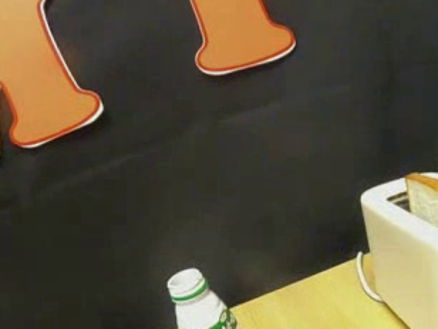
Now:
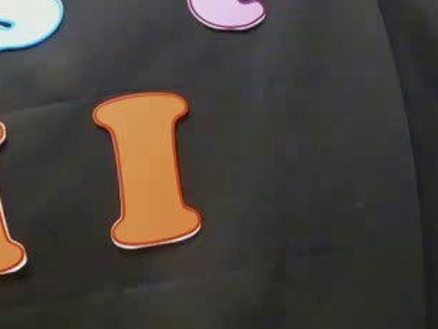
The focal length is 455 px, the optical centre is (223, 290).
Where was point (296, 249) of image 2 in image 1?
[403, 67]
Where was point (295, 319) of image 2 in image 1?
[414, 136]
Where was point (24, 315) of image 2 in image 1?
[110, 169]
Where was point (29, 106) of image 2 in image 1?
out of view
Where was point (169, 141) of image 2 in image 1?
out of view
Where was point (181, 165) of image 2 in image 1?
out of view
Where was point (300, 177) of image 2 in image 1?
out of view
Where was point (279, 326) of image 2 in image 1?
[400, 153]
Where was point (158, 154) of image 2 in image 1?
out of view
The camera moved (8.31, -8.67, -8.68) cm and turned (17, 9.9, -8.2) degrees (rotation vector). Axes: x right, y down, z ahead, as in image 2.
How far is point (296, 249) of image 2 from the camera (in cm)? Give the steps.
Match in image 1: (403, 67)
Lens distortion: too large to triangulate
Estimated depth ≈ 85.8 cm
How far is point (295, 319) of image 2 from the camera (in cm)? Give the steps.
Match in image 1: (414, 136)
Lens distortion: too large to triangulate
Estimated depth ≈ 88.5 cm
